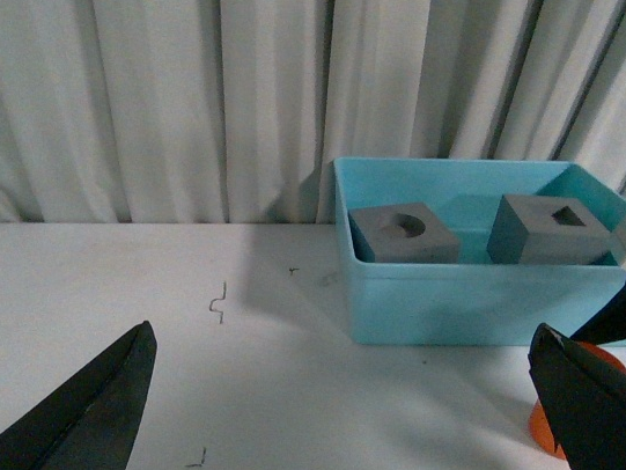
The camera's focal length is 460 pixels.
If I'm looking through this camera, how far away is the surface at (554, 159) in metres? Looking through the camera, the surface at (554, 159) is about 0.626 m away.
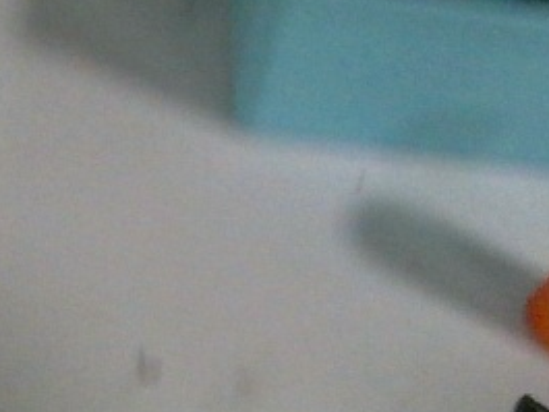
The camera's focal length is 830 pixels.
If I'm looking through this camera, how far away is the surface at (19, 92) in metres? Looking through the camera, the surface at (19, 92) is about 0.409 m away.
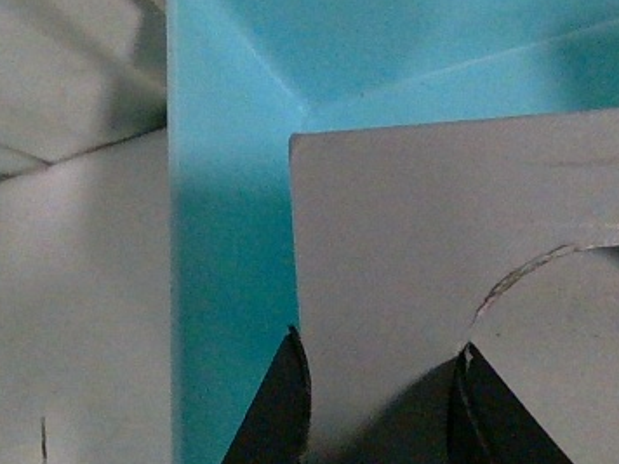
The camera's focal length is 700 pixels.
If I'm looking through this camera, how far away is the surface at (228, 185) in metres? Looking through the camera, the surface at (228, 185) is about 0.224 m away.
